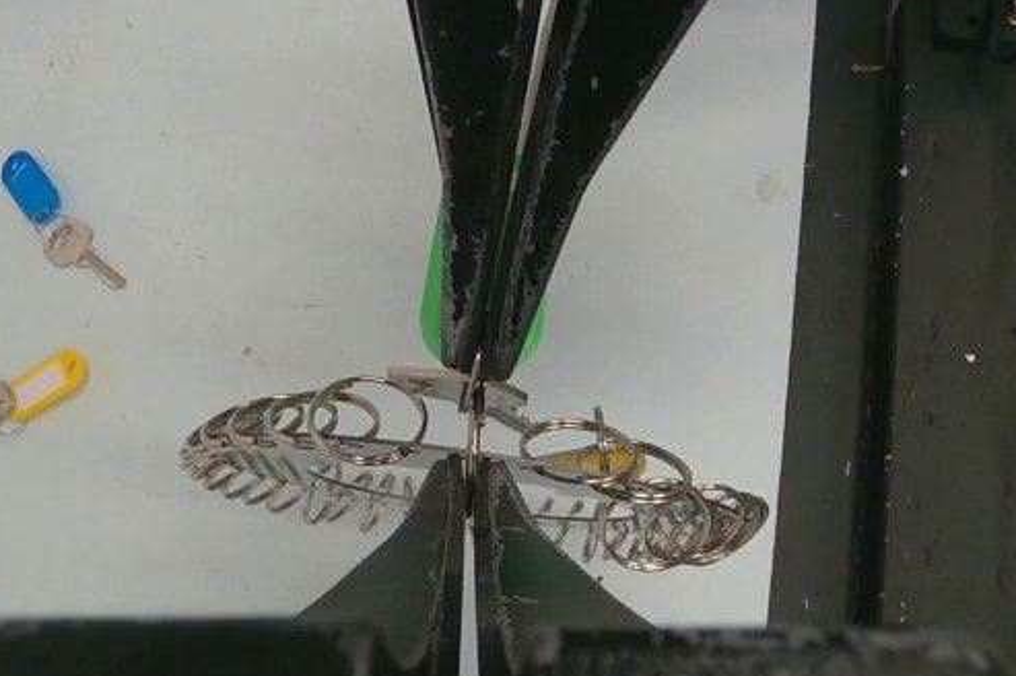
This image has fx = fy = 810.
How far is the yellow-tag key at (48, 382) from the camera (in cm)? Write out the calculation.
Actual size: about 4.1 cm
Edge pixels: (15, 404), (83, 361)
Apparent size = sqrt((83 - 15)^2 + (404 - 361)^2) = 80 px
Depth = focal length * actual size / apparent size = 810 * 4.1 / 80 = 41.5 cm
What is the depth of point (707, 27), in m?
0.400
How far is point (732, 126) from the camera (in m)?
0.385
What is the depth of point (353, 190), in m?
0.401
